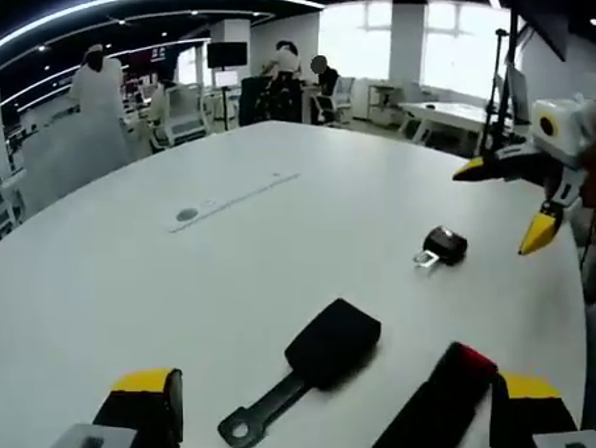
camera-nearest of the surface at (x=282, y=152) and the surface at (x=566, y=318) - The surface at (x=566, y=318).
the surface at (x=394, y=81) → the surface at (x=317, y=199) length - 504.8 cm.
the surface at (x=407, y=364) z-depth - 20.3 cm.
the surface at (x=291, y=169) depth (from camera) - 60.3 cm.
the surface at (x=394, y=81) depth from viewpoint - 444.7 cm.
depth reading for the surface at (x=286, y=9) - 507.0 cm.
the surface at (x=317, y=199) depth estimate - 46.9 cm.
